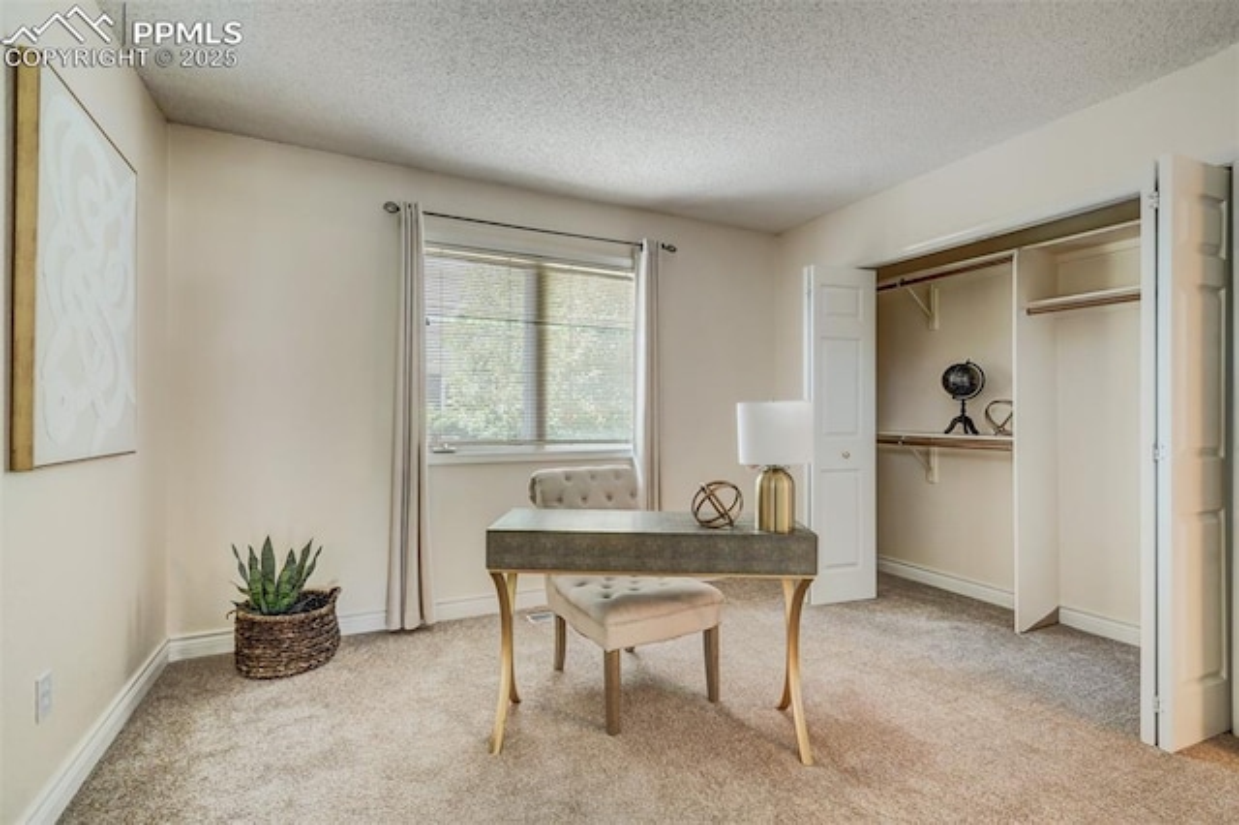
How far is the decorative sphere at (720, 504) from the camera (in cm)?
221.3
